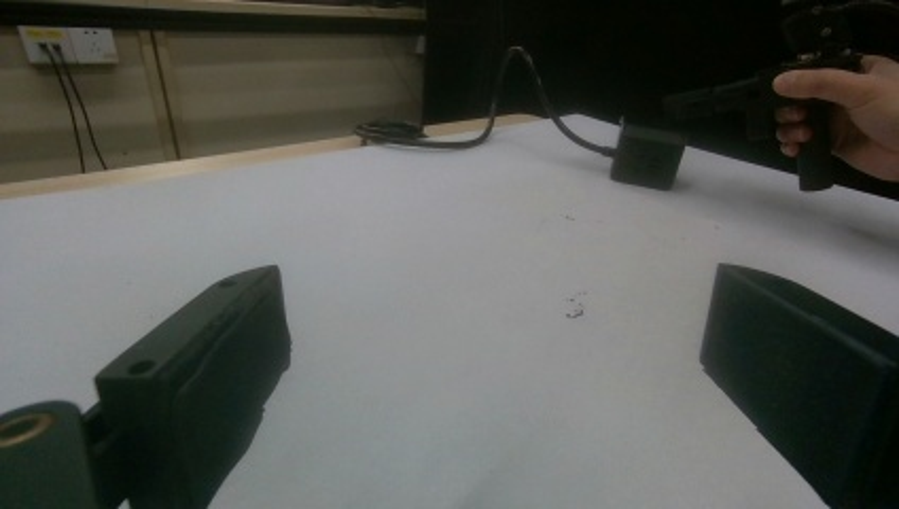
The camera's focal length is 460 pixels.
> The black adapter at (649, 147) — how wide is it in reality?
5.8cm
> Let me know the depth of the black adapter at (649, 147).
42.9cm
